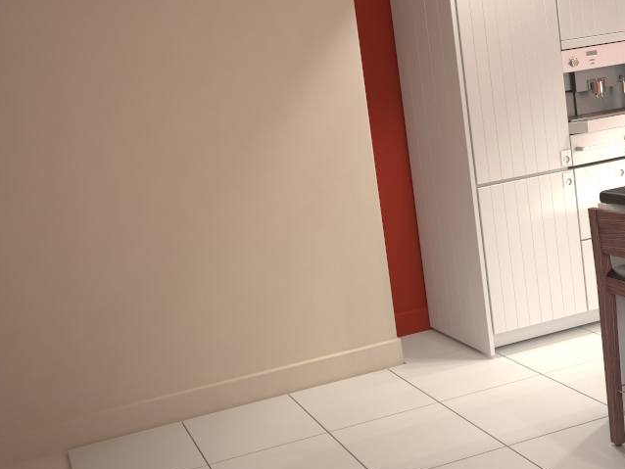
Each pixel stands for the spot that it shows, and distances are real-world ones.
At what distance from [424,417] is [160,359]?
4.58 ft

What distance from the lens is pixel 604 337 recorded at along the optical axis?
12.2ft

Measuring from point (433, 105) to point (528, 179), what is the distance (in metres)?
0.67

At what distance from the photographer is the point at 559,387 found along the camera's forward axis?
449 cm

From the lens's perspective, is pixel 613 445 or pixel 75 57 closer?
pixel 613 445

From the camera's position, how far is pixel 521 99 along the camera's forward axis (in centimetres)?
483

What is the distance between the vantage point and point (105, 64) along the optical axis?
14.1ft

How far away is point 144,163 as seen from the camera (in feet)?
14.6

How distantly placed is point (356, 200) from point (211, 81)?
1.06 m

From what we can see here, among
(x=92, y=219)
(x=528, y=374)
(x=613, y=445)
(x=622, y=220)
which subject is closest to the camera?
(x=622, y=220)

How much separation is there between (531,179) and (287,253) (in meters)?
1.42

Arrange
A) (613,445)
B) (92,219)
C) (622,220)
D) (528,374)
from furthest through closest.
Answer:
(528,374) > (92,219) > (613,445) > (622,220)

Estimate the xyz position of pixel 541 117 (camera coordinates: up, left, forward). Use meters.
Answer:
(0.65, -1.27, 4.89)

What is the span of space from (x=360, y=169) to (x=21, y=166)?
183 centimetres

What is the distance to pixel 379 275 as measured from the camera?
16.4 ft

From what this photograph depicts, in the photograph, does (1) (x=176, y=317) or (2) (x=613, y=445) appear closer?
(2) (x=613, y=445)

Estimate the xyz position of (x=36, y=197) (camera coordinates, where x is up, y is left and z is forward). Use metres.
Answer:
(0.18, 1.38, 4.27)

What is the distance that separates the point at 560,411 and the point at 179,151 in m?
2.26

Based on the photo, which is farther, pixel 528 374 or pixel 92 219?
pixel 528 374

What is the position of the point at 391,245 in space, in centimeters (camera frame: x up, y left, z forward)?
(-6, -49, 549)

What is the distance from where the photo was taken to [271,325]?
4.81 m

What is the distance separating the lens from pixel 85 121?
170 inches

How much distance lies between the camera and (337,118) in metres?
4.79
